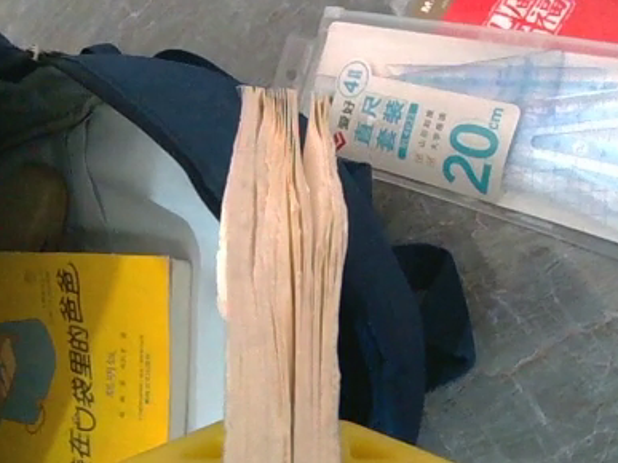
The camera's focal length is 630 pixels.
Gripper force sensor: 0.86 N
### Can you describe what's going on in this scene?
A thick book is seen edge-on in the middle, with its pages slightly spread, above an open dark blue bag with a pale lining. A yellow book with Chinese writing on its cover lies at the lower left. A clear pack of rulers and something red are at the upper right, on a grey surface.

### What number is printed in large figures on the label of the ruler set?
20

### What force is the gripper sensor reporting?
0.86 N

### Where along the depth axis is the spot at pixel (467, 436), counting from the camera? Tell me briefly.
Approximately 287 mm.

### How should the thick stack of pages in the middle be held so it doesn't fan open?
Grip it firmly across its thickness so the loose pages stay pressed together.

